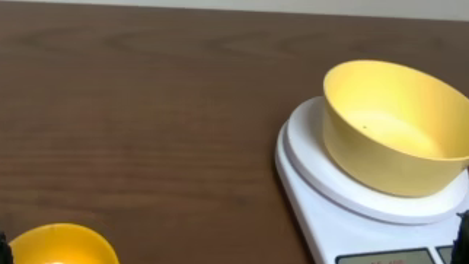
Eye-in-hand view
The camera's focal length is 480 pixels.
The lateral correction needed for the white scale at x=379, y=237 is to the right.
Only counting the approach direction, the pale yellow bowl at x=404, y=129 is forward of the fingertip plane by 25.1 cm.
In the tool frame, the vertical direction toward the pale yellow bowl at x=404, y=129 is down.
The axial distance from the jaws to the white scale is 15.6 cm.
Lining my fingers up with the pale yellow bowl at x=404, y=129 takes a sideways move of 13.5 cm to the right.
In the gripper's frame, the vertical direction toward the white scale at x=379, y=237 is down.
